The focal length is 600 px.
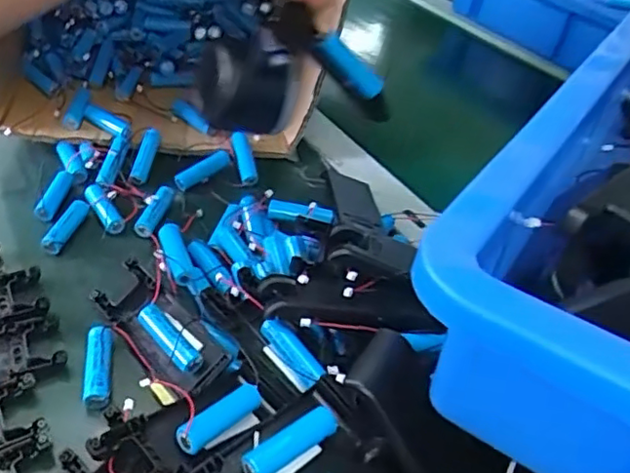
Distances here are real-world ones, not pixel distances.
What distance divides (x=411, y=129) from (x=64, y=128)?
0.755m

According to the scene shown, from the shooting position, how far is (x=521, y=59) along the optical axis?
0.760 m

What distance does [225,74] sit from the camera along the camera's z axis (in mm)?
370

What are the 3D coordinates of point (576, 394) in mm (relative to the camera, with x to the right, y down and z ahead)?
(70, 43, 175)

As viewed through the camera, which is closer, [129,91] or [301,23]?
[301,23]

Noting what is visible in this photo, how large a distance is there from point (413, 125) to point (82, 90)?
2.328 ft

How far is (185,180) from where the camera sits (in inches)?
18.84

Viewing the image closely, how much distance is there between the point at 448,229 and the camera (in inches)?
8.13

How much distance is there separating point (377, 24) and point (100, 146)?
62.7 centimetres

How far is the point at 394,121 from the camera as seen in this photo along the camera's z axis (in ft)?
3.758

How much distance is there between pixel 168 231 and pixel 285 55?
0.146 m

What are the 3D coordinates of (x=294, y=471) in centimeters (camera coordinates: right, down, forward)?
(-1.1, 11.1, 28.5)

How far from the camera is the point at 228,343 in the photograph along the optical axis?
35.0cm

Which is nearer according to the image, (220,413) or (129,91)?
(220,413)

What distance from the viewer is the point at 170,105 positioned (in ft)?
1.751

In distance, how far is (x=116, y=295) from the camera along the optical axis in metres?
0.373

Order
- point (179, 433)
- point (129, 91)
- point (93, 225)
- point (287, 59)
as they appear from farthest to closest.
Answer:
point (129, 91) > point (93, 225) > point (287, 59) > point (179, 433)

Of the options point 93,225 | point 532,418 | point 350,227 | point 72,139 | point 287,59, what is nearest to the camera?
point 532,418

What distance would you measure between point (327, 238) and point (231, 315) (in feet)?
0.269

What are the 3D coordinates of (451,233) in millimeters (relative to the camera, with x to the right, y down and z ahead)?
(44, -1, 205)

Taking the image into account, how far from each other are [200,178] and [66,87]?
0.169 m

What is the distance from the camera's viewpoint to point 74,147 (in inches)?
19.21

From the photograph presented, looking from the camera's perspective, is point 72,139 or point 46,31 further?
point 46,31
